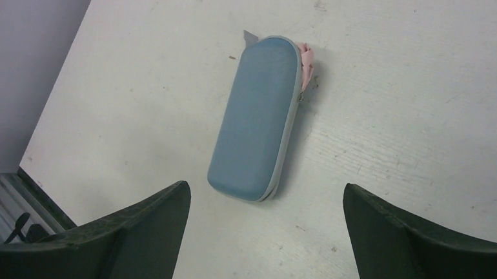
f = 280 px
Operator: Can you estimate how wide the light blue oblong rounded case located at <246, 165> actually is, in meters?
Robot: 0.076 meters.
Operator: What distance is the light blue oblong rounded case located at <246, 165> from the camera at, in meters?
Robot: 0.290 meters.
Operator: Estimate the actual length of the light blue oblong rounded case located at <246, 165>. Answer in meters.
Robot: 0.174 meters.
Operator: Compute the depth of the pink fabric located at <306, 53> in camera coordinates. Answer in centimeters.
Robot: 28.6 centimeters.
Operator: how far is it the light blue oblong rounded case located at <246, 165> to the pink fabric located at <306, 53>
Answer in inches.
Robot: 5.2 inches.
